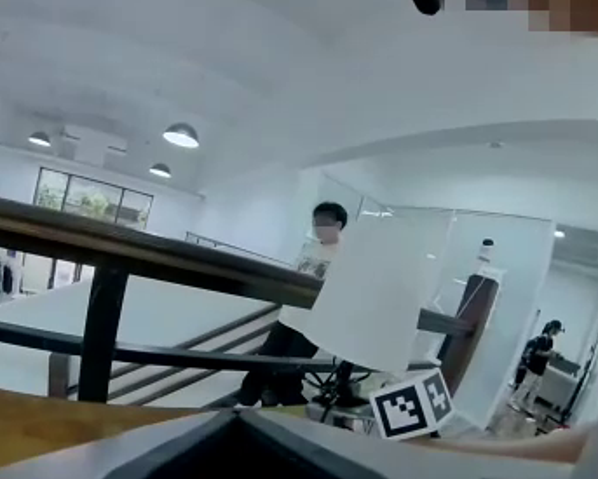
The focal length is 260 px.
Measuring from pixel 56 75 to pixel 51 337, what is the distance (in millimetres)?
5639

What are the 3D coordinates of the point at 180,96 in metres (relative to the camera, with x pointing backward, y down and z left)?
(-3.981, -2.487, 1.854)

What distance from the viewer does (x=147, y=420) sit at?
1.064 feet

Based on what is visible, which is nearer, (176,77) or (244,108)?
(176,77)

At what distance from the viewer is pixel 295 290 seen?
56.6cm

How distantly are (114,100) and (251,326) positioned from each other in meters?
4.944

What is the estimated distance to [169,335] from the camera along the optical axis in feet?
5.763

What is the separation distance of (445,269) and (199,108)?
14.806 ft

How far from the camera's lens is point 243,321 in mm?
2107

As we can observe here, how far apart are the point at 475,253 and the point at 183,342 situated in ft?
10.983

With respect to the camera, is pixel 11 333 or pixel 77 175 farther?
pixel 77 175

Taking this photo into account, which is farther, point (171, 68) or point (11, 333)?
point (171, 68)

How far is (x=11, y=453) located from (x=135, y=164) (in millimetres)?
6496

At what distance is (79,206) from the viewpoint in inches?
195.88

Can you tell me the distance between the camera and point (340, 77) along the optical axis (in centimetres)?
261.7

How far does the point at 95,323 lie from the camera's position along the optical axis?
360 mm

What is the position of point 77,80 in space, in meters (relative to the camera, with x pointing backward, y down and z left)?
(-3.412, -3.061, 3.663)

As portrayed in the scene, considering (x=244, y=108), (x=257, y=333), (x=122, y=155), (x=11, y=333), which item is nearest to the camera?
(x=11, y=333)

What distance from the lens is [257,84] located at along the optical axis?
3.634 meters

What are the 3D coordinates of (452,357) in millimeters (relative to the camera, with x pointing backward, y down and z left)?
(-1275, 586, -839)

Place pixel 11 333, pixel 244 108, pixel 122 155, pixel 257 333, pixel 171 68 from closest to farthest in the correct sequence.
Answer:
pixel 11 333
pixel 257 333
pixel 171 68
pixel 244 108
pixel 122 155

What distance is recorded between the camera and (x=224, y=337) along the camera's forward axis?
204.1 cm

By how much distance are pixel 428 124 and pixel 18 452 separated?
2284mm
